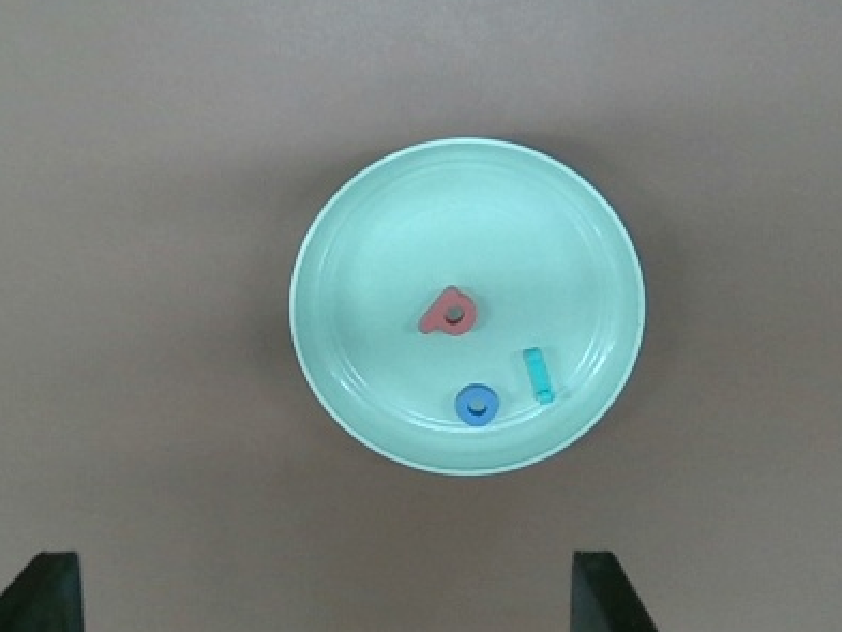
the green plate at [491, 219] lateral offset from jaws: right 7.2 cm
Hand cam up/down from the gripper axis for the green plate: up
the green plate along-axis distance ahead of gripper: 31.5 cm
